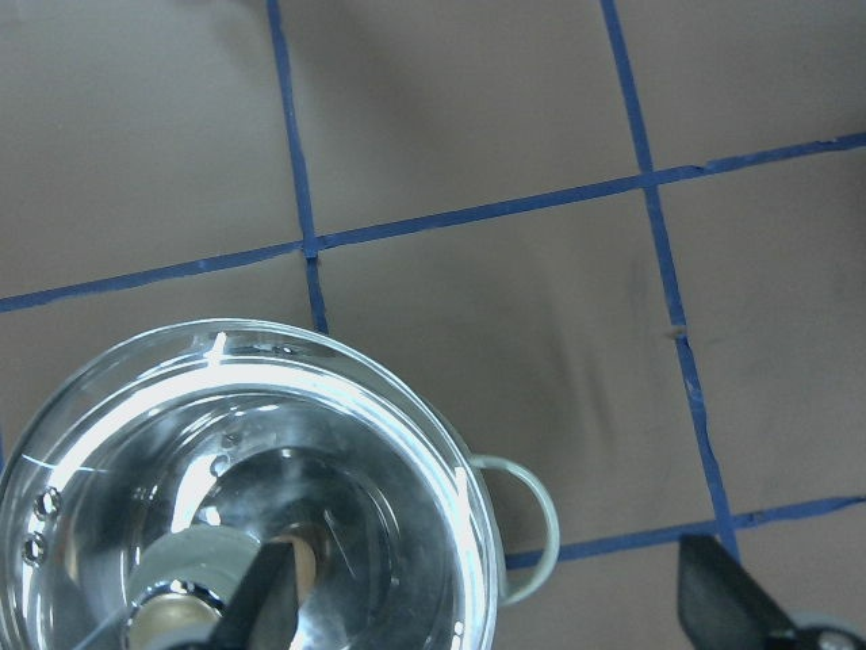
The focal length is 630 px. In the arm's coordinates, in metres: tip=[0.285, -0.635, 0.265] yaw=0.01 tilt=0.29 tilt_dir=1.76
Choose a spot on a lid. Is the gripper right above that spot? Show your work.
Lid: at (211, 439)
Where the gripper would land: (479, 499)
Offset right in the picture ≈ -0.158 m
Offset up in the picture ≈ 0.031 m
Picture right, in the arm's axes = (cos(yaw), sin(yaw)) = (cos(0.01), sin(0.01)) = (1.000, 0.010)
Picture up, in the arm's axes = (-sin(yaw), cos(yaw)) = (-0.010, 1.000)
Move = offset right · picture right + offset up · picture up = -0.158 · (1.000, 0.010) + 0.031 · (-0.010, 1.000) = (-0.158, 0.029) m
Target = tip + move = (0.285, -0.635) + (-0.158, 0.029) = (0.127, -0.606) m
Distance to move = √((-0.158)² + 0.029²) = 0.161 m
Lined up (within 0.02 m)? 0.161 ≥ 0.02, so no
